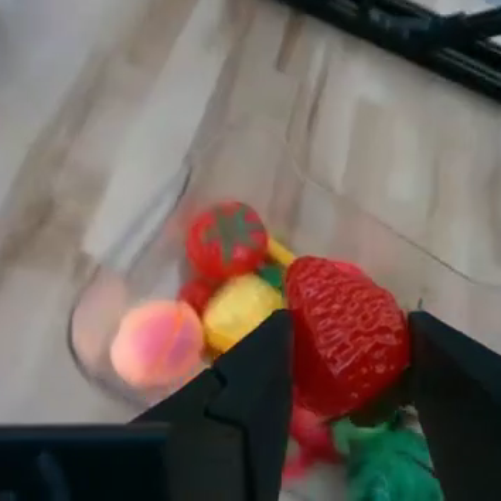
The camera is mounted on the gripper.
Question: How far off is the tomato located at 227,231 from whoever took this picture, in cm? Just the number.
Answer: 29.8

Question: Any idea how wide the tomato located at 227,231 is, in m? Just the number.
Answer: 0.054

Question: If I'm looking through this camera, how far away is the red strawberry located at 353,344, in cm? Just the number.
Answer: 9.6

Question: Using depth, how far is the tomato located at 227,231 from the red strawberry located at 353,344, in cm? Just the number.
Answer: 21.3

